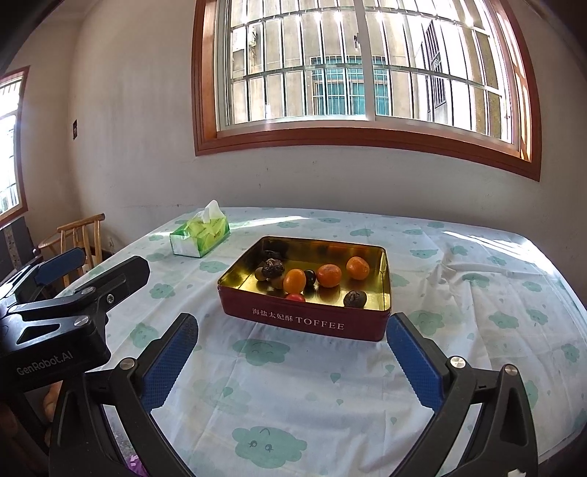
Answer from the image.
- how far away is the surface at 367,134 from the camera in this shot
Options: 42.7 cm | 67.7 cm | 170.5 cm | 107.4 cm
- 67.7 cm
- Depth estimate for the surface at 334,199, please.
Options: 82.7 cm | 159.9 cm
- 82.7 cm
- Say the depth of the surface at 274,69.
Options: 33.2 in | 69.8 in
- 33.2 in
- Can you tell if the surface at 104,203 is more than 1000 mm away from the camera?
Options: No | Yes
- Yes
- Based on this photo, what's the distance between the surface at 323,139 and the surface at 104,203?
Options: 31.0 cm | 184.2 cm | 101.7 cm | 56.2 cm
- 184.2 cm
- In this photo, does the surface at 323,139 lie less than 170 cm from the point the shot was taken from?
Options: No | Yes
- Yes
